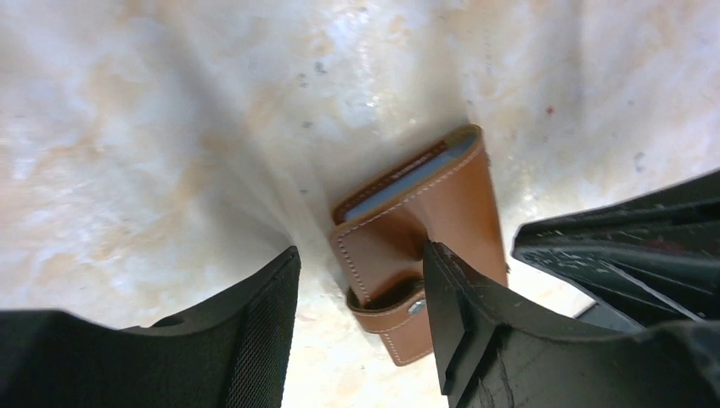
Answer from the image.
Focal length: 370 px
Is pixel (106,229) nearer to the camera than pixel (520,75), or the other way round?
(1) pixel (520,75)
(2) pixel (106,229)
2
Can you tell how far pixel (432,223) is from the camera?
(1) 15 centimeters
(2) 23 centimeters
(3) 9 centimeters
1
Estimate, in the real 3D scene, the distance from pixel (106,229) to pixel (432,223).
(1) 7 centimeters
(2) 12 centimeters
2
